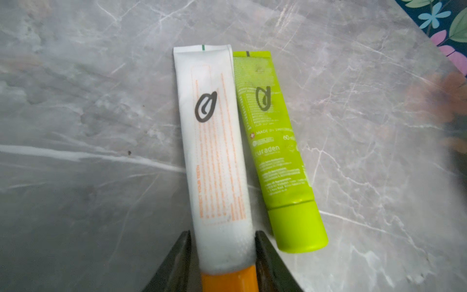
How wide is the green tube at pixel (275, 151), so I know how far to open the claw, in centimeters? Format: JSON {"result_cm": 3.0}
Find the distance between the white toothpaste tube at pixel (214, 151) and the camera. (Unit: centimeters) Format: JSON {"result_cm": 9.4}
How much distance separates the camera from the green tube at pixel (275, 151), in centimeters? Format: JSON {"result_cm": 9.9}
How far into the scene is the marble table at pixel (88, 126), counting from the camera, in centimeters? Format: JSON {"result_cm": 10.3}
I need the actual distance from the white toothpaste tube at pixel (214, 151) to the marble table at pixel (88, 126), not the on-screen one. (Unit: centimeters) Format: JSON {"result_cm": 8.2}
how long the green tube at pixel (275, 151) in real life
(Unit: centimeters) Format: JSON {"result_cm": 13.6}
